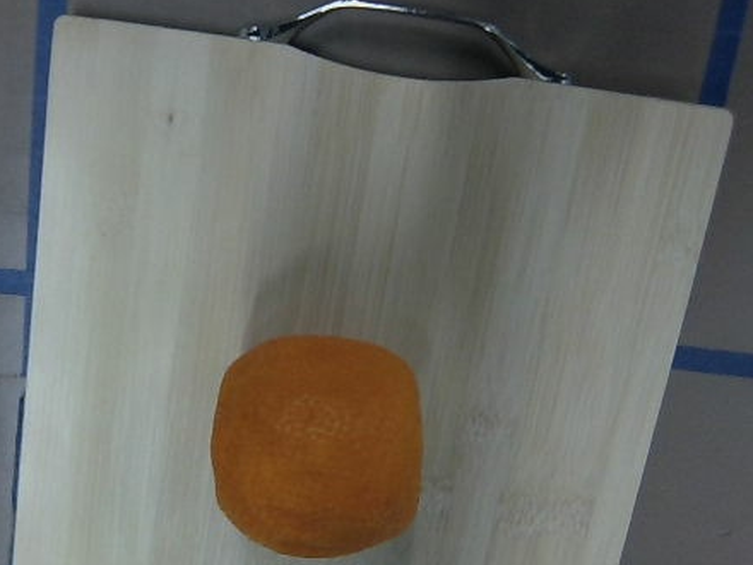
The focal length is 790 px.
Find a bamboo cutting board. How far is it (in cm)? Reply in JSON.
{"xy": [247, 194], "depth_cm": 25.4}
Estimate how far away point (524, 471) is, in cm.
28.4
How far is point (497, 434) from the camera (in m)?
0.279
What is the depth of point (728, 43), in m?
0.268
